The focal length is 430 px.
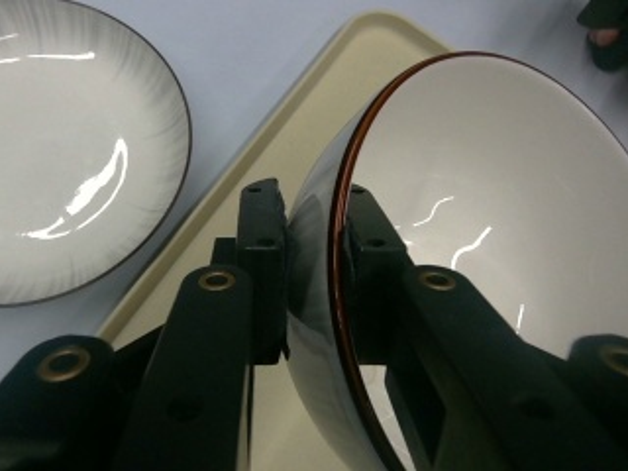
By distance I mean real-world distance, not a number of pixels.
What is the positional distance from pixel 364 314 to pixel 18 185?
0.237 meters

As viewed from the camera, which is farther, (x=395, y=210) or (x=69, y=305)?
(x=69, y=305)

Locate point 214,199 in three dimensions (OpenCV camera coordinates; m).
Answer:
(-0.058, -0.021, 0.246)

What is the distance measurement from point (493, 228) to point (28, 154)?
24.6 centimetres

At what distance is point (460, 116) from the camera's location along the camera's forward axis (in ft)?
0.372

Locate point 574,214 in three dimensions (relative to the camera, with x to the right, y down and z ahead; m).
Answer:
(0.075, -0.006, 0.130)

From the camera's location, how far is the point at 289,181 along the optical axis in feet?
0.889

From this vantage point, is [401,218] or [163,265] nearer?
[401,218]

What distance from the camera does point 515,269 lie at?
140 millimetres

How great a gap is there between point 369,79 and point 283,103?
0.075 m

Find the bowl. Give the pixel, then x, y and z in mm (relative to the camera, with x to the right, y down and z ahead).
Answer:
(524, 236), at (64, 0, 136)

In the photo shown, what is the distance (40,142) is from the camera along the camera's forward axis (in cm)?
23.7

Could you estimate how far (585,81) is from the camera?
1.177ft

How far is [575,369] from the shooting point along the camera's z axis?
0.062m

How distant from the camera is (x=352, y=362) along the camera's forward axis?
0.073m

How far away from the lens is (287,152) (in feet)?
0.905

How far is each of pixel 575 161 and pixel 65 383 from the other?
13.1cm

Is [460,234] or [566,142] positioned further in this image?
[460,234]

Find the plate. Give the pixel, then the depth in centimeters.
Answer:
[14,148], 23.3 centimeters
